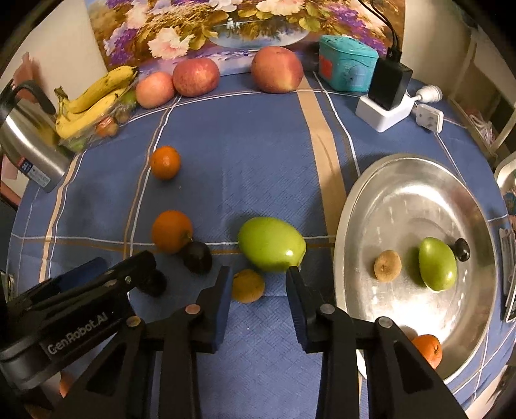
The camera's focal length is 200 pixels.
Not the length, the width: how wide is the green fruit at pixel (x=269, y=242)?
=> I'd say 4.9 cm.
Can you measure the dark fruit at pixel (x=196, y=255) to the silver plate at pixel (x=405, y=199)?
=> The distance is about 20.8 cm.
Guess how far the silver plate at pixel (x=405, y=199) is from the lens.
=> Around 16.3 cm.
